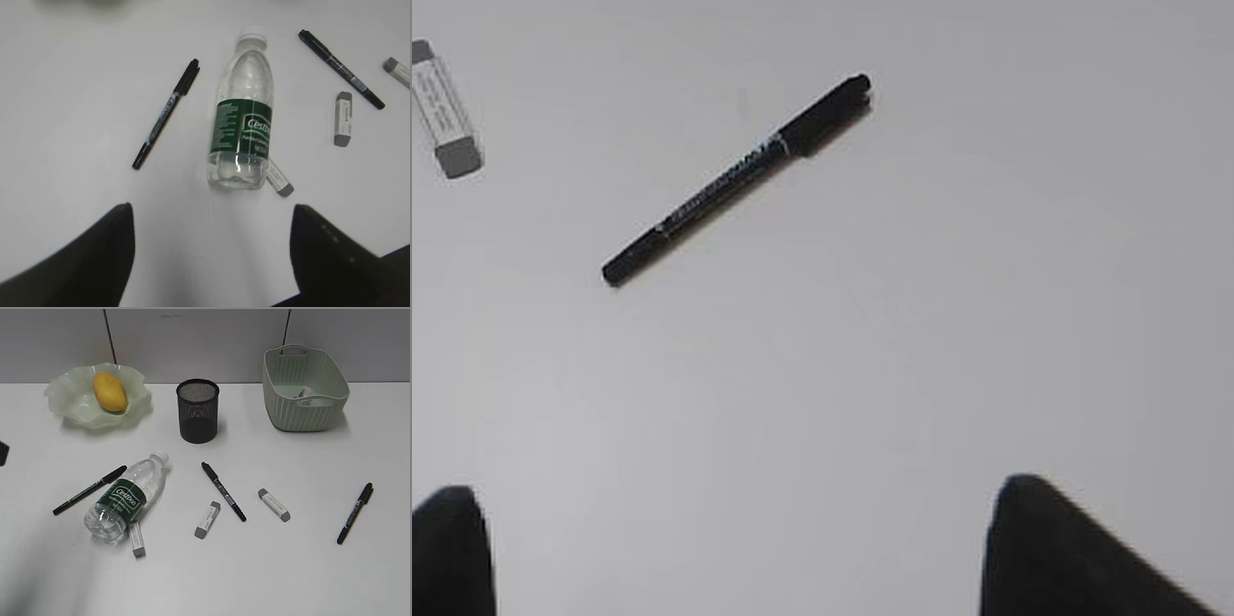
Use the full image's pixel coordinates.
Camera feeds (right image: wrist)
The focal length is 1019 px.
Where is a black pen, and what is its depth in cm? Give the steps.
Pixel: (735, 176)
Endpoints: (606, 284), (872, 86)
Apparent size = √((872 − 606)² + (284 − 86)²) = 332 px
True size ≈ 13.6 cm
Distance from the camera = focal length × true size ÷ apparent size = 1019 × 13.6 ÷ 332 = 41.7 cm
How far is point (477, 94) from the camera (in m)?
0.423
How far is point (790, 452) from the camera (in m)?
0.349
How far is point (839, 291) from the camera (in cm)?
37.9
